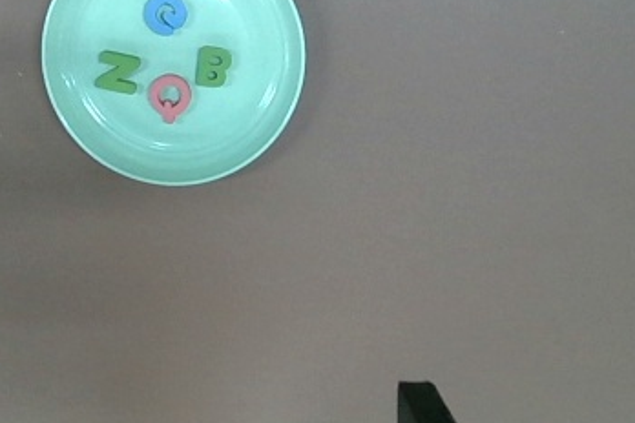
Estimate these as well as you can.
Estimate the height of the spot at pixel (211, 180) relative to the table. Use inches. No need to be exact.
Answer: 1
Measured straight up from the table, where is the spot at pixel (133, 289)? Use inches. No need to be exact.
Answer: 0
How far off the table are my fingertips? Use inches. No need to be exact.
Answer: 16
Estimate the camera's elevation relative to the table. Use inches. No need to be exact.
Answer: 22
